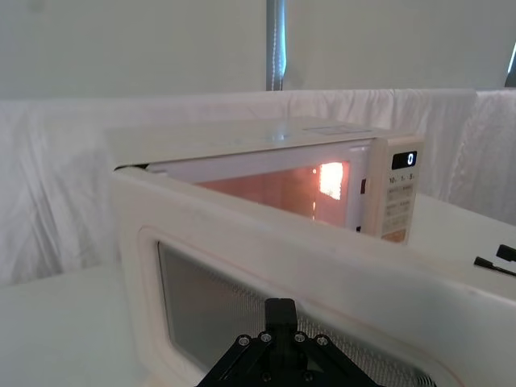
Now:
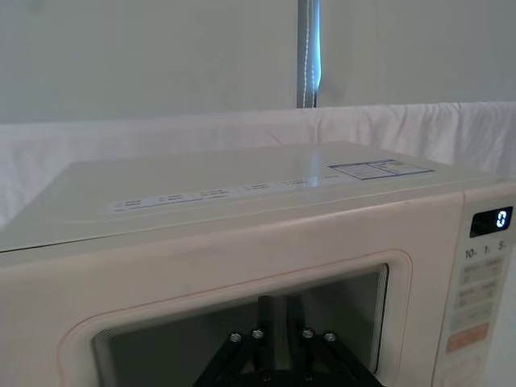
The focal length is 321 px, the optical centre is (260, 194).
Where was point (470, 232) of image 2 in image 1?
[391, 166]
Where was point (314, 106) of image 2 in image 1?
[281, 89]
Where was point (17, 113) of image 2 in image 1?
[20, 91]
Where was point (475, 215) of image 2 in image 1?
[394, 155]
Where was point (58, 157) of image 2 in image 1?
[82, 127]
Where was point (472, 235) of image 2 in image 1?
[393, 168]
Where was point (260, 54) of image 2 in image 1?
[235, 44]
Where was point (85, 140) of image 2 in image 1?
[104, 113]
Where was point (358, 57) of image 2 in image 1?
[316, 49]
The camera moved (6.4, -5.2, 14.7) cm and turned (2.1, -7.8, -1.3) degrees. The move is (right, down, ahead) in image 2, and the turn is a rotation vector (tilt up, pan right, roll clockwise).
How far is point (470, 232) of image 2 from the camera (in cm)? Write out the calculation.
In image 1: (391, 166)
Lens distortion: small
With the camera's turn undone = (391, 166) rotated by (-2.1, 7.8, 1.3) degrees = (445, 180)
Shift in y = 180 − 232 = -52 px
Pixels from centre = 180 − 194 = -14 px
Depth = (focal length × move down − pixels from centre × move ahead) / shift = (321 × (-5.2) − (-14) × 14.7) / (-52) = (-1669.2 − (-205.8)) / (-52) = -1463.4 / (-52) = 28.1 cm
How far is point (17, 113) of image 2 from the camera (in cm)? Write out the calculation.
In image 1: (20, 91)
Lens distortion: small
With the camera's turn undone = (20, 91) rotated by (-2.1, 7.8, 1.3) degrees = (86, 107)
Shift in x = 86 − 17 = 69 px
Pixels from centre = 86 − 260 = -174 px
Depth = (focal length × move right − pixels from centre × move ahead) / shift = (321 × 6.4 − (-174) × 14.7) / 69 = (2054.4 − (-2557.8)) / 69 = 4612.2 / 69 = 66.8 cm
